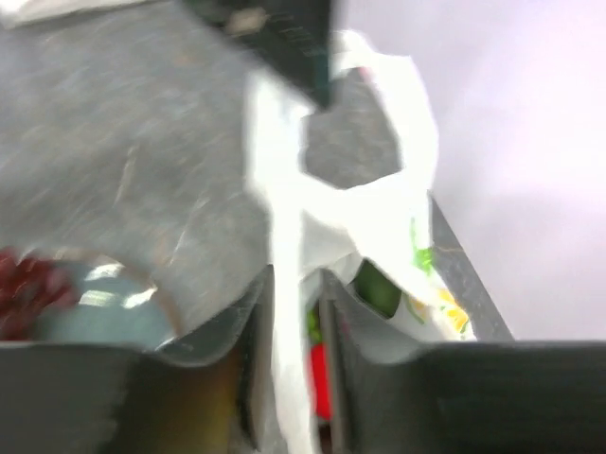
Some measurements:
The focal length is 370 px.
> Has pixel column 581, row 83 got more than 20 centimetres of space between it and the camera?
Yes
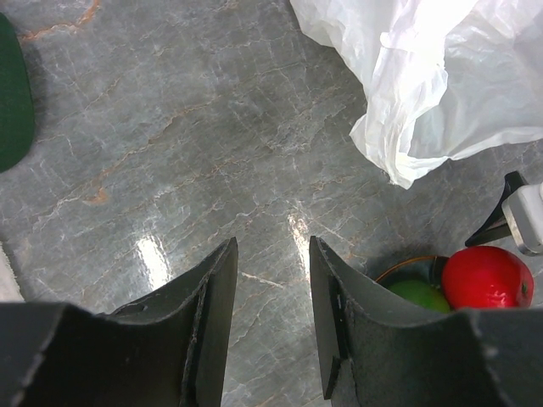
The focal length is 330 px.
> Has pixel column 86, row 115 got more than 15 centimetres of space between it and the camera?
Yes
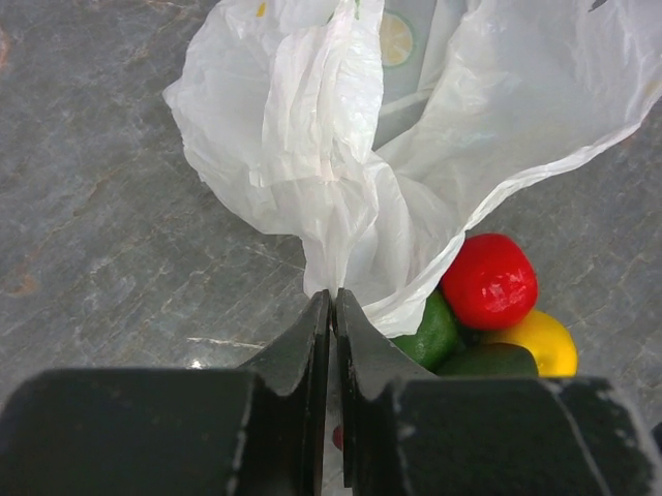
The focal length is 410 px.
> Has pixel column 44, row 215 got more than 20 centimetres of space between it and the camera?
Yes
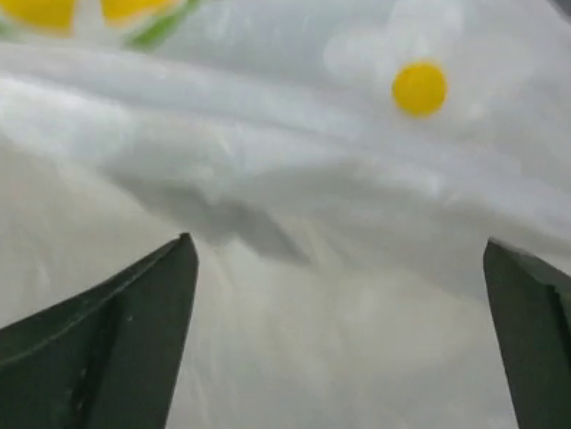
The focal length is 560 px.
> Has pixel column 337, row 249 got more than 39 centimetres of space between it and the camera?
No
